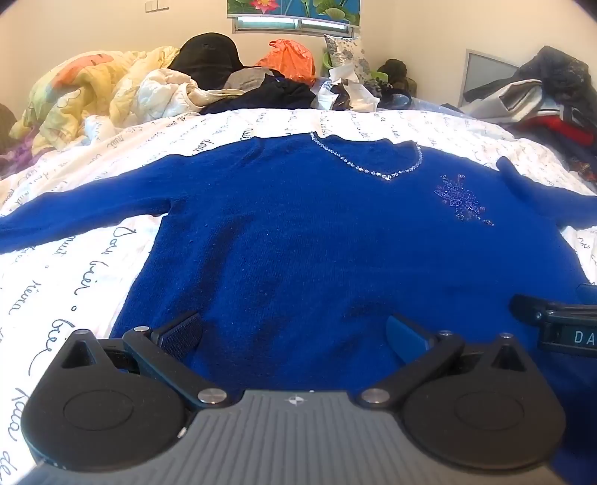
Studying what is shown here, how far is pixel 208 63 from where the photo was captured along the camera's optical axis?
724 millimetres

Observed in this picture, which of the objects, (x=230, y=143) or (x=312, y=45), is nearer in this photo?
(x=230, y=143)

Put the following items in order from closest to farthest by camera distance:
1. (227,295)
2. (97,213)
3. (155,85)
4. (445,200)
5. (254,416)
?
(254,416) → (227,295) → (97,213) → (445,200) → (155,85)

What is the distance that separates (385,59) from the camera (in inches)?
89.63

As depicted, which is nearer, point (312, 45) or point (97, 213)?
point (97, 213)

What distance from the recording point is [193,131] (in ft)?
1.55

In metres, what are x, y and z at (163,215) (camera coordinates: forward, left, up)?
(0.219, 0.112, 0.029)

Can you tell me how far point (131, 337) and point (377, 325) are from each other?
120mm

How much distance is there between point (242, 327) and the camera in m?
0.14

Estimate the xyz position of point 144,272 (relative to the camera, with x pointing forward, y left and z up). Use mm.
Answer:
(168, 100, -16)

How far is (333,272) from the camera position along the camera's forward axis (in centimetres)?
17.5

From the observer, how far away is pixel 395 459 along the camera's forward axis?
0.123 ft

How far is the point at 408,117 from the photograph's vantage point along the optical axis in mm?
589

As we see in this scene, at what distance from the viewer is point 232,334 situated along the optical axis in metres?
0.14

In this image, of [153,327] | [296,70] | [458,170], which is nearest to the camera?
[153,327]

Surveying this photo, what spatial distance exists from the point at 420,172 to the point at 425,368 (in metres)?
0.30

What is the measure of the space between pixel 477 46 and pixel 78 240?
2.71 m

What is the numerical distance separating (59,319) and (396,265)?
0.24 metres

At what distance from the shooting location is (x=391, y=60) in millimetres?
2212

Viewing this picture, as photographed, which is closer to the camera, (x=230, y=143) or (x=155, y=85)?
(x=230, y=143)

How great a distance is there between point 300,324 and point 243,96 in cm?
68.2

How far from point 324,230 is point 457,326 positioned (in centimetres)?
11.8

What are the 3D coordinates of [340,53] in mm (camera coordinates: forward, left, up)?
(1897, -387, 1648)
